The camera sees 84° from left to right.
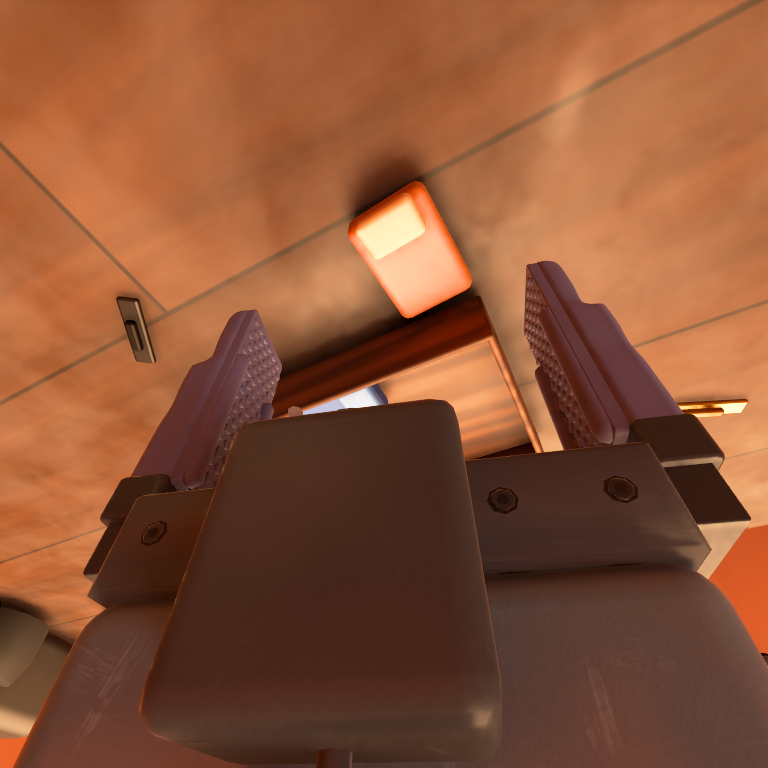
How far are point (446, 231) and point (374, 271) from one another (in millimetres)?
32

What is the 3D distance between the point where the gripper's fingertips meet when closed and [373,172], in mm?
56

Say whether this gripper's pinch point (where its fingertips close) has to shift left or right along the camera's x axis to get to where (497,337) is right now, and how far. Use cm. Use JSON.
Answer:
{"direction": "right", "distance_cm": 5.0}

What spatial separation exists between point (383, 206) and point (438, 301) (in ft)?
0.153

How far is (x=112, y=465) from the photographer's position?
0.278m

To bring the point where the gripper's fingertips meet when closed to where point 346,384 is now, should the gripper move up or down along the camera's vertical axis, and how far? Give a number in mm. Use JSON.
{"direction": "down", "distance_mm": 24}

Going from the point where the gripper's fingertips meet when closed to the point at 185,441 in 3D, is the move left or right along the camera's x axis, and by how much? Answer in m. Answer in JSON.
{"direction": "left", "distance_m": 0.053}

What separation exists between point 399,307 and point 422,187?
0.049 m

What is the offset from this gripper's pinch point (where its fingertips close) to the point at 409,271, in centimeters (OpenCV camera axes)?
(0.7, -2.2, 1.4)

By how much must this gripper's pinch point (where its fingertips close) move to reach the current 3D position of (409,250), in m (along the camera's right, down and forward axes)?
(0.007, -0.028, 0.008)

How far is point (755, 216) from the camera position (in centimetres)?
16.8

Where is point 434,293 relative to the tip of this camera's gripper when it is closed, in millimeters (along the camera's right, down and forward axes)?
(18, -14, 21)

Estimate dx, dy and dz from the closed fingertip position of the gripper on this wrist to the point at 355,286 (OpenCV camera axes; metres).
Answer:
(-0.016, -0.020, 0.033)

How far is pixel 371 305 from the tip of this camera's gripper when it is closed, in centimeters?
4.3

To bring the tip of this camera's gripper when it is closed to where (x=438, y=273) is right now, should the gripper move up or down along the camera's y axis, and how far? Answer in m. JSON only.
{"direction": "up", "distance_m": 0.021}

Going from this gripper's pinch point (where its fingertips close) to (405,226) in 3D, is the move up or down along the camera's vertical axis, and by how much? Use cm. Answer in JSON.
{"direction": "up", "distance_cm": 3.4}

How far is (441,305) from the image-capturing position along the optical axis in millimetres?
196

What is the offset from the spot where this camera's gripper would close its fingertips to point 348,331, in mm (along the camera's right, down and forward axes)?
(-20, -2, 50)

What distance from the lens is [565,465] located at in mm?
70

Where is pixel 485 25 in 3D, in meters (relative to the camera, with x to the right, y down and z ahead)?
(0.031, -0.111, 0.130)
